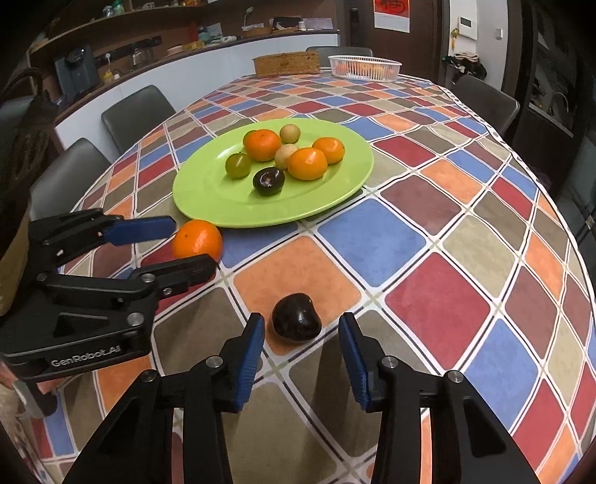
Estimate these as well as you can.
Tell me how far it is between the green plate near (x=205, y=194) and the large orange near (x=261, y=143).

It's about 8 cm.

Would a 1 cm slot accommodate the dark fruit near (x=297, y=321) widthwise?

No.

